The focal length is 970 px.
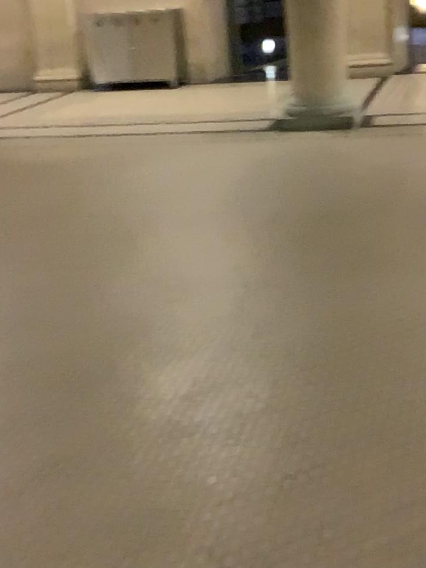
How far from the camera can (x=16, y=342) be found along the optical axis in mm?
4302

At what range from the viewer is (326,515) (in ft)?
9.24

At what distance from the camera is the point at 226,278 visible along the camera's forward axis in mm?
4898

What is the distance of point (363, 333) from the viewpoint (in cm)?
408

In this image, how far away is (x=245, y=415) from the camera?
346 centimetres

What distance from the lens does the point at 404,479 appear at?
2.97 metres

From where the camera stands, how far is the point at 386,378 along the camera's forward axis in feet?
12.0

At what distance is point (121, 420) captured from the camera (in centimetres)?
350
